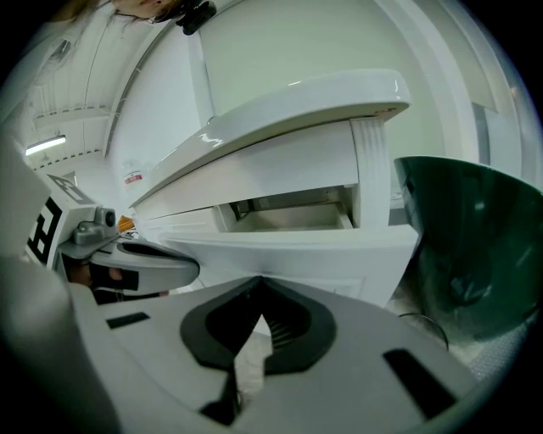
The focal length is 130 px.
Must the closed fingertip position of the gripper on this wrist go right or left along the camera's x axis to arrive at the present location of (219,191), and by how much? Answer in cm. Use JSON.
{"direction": "left", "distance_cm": 9.0}

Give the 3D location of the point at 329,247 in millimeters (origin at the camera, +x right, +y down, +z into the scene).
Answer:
(48, 24, 93)

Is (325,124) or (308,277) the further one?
(325,124)

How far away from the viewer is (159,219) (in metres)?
0.397

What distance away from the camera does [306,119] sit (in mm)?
125

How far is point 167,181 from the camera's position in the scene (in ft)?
0.878

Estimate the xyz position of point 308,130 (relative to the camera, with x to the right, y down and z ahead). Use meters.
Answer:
(0.054, -0.117, 0.150)

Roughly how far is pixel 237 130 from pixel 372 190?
0.201m

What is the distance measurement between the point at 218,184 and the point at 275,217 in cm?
16.3

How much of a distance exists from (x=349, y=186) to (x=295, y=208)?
14.8 cm

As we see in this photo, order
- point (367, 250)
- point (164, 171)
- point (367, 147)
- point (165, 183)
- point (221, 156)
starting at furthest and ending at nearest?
point (165, 183)
point (164, 171)
point (221, 156)
point (367, 147)
point (367, 250)

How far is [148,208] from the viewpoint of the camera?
40.2cm

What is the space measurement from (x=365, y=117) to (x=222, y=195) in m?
0.262

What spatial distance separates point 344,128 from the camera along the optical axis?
13.3 cm

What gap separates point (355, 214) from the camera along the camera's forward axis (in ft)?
0.635

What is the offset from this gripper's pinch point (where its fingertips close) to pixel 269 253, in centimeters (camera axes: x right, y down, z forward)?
(0.8, -2.1, 0.2)

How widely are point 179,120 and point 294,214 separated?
3.372ft

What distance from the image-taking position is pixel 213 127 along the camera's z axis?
0.505 ft

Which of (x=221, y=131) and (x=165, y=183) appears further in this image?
(x=165, y=183)

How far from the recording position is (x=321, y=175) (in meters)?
0.170

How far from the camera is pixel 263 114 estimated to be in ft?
0.420

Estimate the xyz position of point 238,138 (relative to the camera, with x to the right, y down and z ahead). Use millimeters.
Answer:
(-39, -104, 153)

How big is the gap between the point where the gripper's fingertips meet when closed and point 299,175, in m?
0.145

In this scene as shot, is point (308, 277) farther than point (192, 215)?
No

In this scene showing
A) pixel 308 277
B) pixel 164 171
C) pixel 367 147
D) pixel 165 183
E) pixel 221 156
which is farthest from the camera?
pixel 165 183

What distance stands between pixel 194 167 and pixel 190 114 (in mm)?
786

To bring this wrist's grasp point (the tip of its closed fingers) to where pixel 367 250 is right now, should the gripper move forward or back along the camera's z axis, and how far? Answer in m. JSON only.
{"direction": "back", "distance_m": 0.026}
